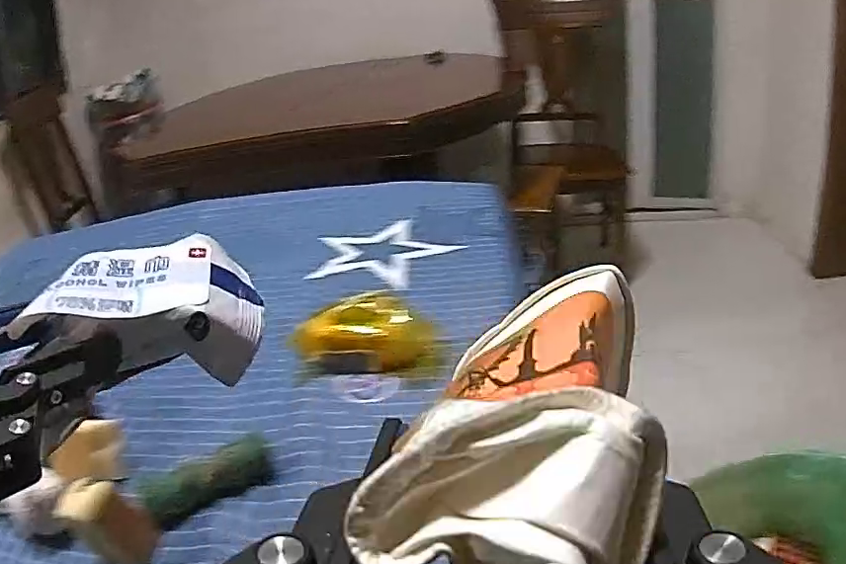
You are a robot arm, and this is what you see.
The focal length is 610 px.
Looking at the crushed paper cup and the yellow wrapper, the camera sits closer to the crushed paper cup.
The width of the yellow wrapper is 0.055 m.
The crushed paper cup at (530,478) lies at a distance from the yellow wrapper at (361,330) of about 0.331 m.
